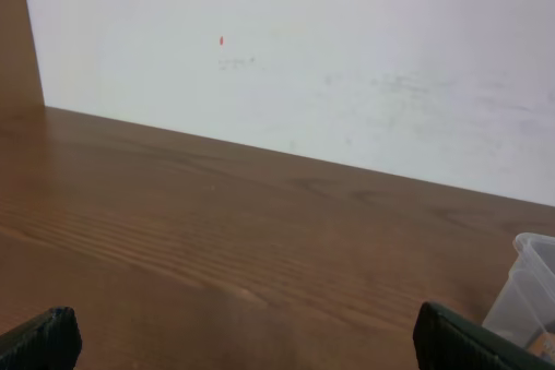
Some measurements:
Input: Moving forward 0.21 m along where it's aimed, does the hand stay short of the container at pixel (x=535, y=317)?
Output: no
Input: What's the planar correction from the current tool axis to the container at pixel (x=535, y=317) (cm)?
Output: The gripper should go 20.1 cm to the right and 10.5 cm down.
